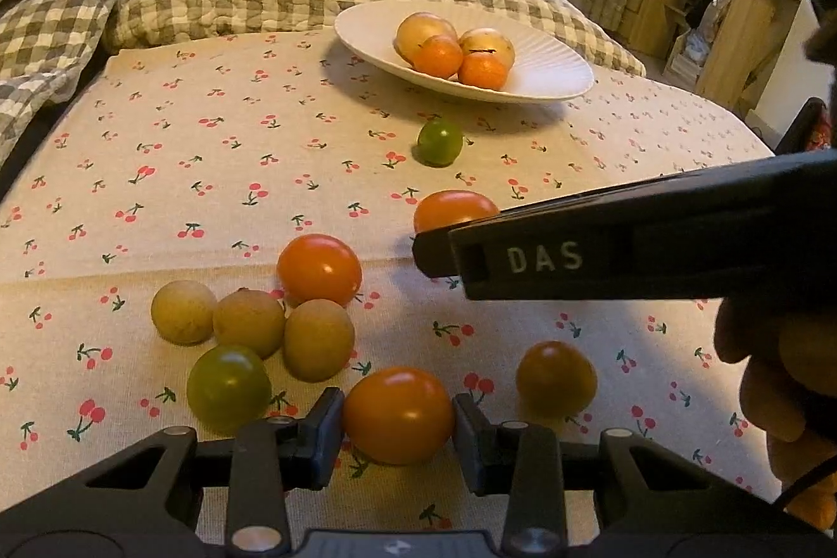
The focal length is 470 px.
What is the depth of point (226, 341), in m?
0.165
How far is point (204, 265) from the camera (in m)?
0.204
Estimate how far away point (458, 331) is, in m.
0.201
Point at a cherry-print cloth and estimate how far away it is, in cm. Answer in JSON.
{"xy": [221, 164], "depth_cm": 25.7}
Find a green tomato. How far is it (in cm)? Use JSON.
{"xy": [229, 386], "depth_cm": 14.7}
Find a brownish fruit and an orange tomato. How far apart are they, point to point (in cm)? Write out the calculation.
Brownish fruit: at (555, 380), depth: about 16.5 cm
Orange tomato: at (399, 415), depth: about 13.1 cm
Difference in the image plane: about 5.8 cm
Depth difference = 16.5 - 13.1 = 3.4 cm
Total distance = sqrt(difference in the image plane^2 + depth difference^2) = sqrt(5.8^2 + 3.4^2) = 6.7 cm
